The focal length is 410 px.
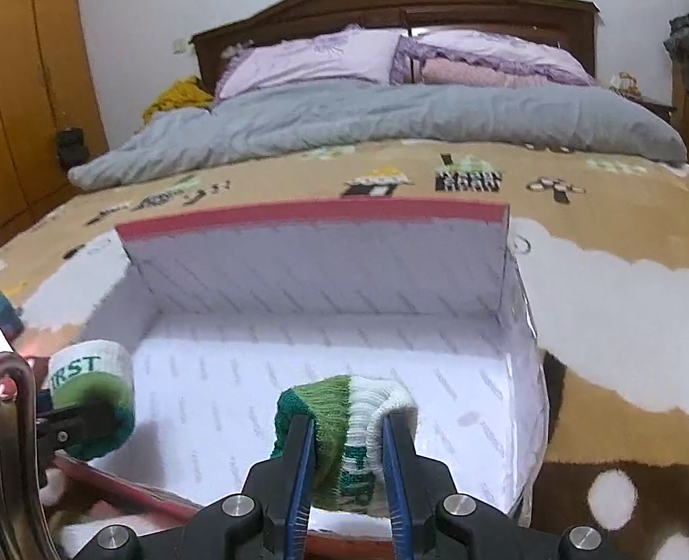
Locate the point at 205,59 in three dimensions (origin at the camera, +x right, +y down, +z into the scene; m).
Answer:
(-0.787, -1.272, 2.030)

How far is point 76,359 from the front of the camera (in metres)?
0.19

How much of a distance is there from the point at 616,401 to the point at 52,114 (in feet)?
9.30

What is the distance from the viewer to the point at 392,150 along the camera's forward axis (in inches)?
31.35

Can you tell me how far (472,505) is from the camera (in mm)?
72

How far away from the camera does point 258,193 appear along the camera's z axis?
654 millimetres

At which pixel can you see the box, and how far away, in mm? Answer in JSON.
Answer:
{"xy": [317, 259], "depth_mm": 263}

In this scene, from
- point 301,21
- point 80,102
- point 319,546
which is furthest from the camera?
point 80,102

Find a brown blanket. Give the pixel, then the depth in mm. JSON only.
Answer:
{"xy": [687, 339], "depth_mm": 234}

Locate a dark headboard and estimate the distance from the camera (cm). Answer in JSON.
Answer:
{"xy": [398, 3], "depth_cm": 169.2}

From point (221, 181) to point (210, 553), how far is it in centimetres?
80.2

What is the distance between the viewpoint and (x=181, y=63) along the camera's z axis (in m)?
2.10

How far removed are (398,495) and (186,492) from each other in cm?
16.5

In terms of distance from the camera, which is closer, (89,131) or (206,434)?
(206,434)

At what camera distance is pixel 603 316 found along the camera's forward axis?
27.4 cm

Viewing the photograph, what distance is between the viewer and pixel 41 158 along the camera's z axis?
1.90 meters

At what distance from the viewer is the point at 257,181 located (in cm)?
73.9

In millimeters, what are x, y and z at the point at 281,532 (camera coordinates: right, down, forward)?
(-12, 48, 68)

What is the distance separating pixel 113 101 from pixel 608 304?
9.700 feet

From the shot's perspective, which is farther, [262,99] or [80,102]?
[80,102]
